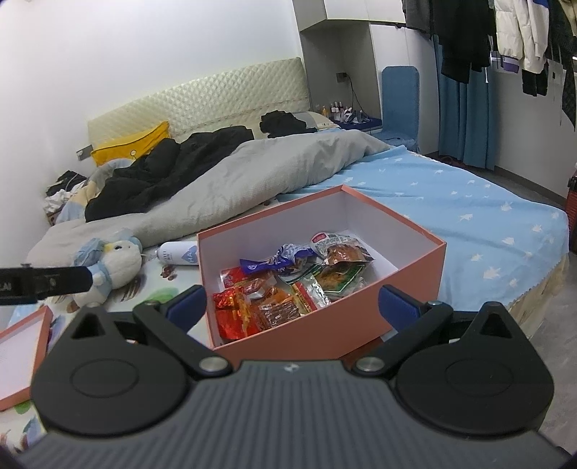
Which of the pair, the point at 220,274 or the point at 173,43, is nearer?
the point at 220,274

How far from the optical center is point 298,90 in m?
2.038

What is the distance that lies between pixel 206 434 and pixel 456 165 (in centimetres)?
270.4

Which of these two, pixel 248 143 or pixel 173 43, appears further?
pixel 173 43

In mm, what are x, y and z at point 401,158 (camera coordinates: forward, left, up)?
(967, -415, 262)

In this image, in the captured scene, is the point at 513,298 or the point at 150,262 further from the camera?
the point at 150,262

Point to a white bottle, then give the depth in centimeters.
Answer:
(178, 254), 57.7 centimeters

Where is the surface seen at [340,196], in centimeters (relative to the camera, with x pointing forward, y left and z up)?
(58.0, -10.2, 6.3)

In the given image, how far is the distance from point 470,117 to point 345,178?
5.947ft

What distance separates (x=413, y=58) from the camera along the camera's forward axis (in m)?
1.767

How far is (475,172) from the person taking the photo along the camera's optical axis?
1.980 m

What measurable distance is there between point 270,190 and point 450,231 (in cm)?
49.5

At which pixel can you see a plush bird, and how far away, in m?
(112,263), 0.513 m

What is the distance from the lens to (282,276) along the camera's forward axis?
0.487 metres

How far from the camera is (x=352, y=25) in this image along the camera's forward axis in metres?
1.655

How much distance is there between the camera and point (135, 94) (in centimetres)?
167.0

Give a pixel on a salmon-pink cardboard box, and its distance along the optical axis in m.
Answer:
[317, 343], 0.279 m

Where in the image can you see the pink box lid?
(22, 346)

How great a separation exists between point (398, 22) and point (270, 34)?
1.055 m

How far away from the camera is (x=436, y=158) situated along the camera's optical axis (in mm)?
2341

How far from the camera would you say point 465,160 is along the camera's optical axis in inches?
81.06
